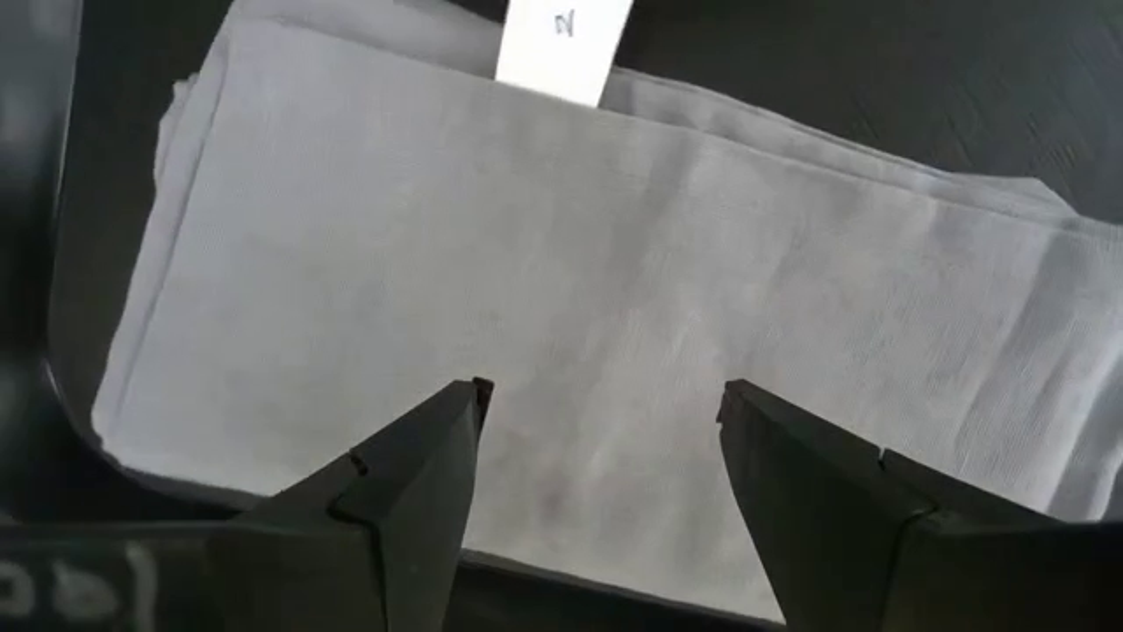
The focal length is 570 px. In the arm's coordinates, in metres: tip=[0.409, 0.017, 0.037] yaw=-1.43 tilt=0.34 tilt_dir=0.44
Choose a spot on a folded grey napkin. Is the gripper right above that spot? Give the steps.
Folded grey napkin: at (579, 301)
Where the gripper would land: (616, 379)
Error right in the picture ≈ -0.009 m
Error up in the picture ≈ 0.020 m
Picture right, in the arm's axes = (cos(yaw), sin(yaw)) = (cos(-1.43), sin(-1.43)) = (0.140, -0.990)
Picture up, in the arm's axes = (-sin(yaw), cos(yaw)) = (0.990, 0.140)
Move = error right × picture right + error up × picture up = -0.009 × (0.140, -0.990) + 0.020 × (0.990, 0.140) = (0.019, 0.012) m
New position = tip + move = (0.409, 0.017) + (0.019, 0.012) = (0.428, 0.029) m
Length of the move = √(0.019² + 0.012²) = 0.022 m
Lined up (within 0.02 m)? 0.022 ≥ 0.02, so no
